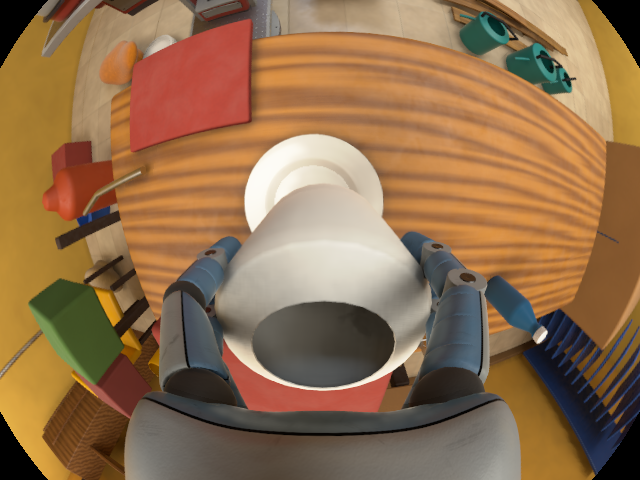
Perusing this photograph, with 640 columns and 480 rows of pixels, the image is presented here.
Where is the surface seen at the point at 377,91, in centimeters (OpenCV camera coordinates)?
(9.4, -24.2, 29.1)

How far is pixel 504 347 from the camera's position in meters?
1.636

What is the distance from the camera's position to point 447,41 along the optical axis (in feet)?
2.483

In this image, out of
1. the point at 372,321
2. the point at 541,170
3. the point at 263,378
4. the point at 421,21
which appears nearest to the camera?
the point at 372,321

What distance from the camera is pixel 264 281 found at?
95 millimetres

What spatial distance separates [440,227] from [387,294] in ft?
1.124

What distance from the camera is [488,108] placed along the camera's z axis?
28.2cm

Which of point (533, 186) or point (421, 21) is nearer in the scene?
point (533, 186)

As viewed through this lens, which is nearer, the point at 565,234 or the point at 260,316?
the point at 260,316

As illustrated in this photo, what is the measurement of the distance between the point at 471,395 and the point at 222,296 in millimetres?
111

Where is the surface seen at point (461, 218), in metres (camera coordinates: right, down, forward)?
(0.276, -0.042, 0.363)

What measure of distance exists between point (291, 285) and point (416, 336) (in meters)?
0.081

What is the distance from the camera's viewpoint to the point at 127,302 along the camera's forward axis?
58.35 inches

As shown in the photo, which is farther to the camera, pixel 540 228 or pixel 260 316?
pixel 540 228

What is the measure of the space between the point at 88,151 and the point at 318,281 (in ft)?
7.158

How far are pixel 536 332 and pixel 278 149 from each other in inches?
22.74

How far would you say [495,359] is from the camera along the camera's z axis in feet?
5.253

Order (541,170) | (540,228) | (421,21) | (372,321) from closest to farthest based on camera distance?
(372,321), (541,170), (540,228), (421,21)

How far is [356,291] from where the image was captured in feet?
0.303

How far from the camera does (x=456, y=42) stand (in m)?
0.749

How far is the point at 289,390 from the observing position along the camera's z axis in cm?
24.9

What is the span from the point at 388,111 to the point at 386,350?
1.111 feet

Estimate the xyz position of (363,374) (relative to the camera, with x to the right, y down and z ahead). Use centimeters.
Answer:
(3.4, 10.7, 14.9)
